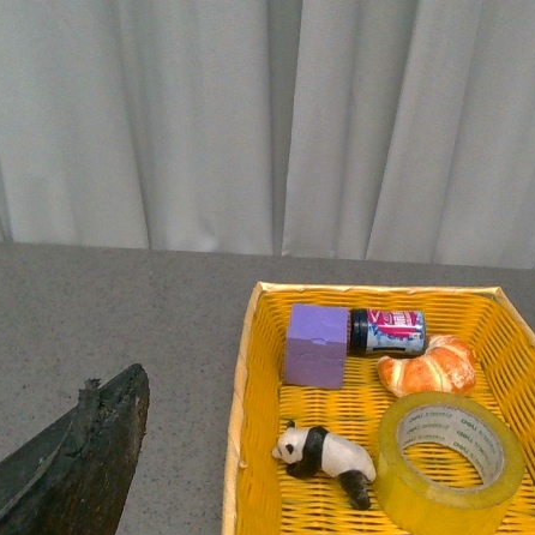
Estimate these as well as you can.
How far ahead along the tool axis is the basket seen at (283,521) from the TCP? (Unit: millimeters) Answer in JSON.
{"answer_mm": 146}
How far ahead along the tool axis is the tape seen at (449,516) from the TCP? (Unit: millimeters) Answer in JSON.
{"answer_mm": 130}
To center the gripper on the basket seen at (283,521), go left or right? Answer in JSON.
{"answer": "left"}
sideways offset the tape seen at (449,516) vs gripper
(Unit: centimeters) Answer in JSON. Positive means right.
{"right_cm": 9.3}
